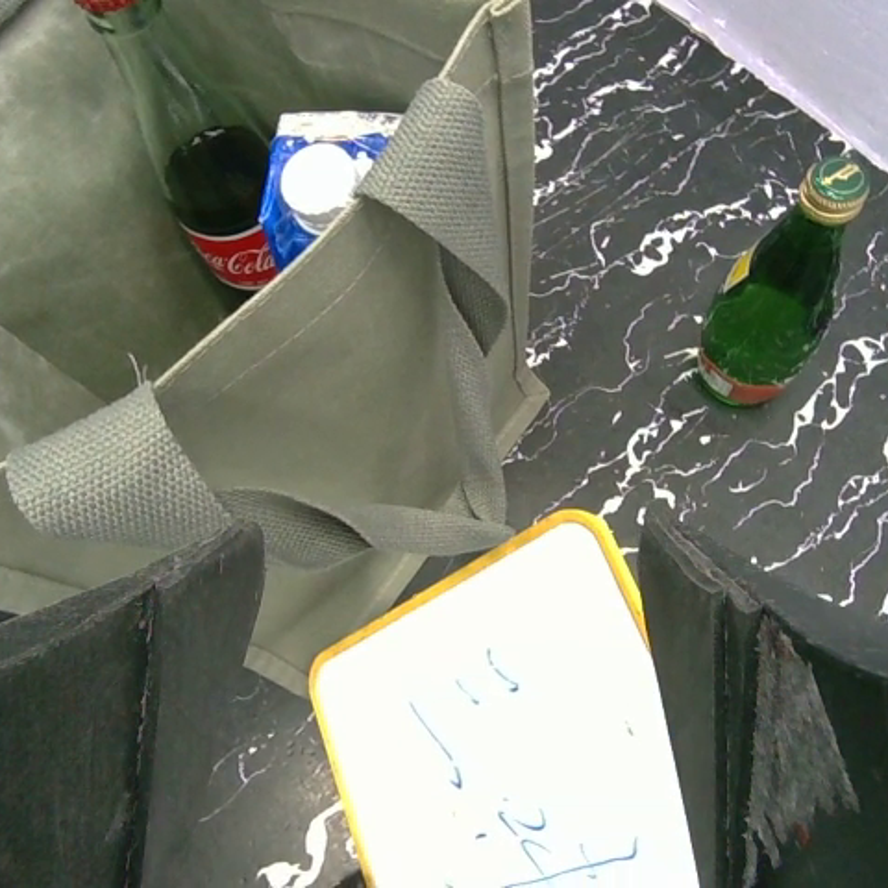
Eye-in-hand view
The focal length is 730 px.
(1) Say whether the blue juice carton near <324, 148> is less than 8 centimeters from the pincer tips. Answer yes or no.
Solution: no
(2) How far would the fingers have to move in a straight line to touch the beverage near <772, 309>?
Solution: ~30.0 centimeters
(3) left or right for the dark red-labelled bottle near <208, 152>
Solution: left
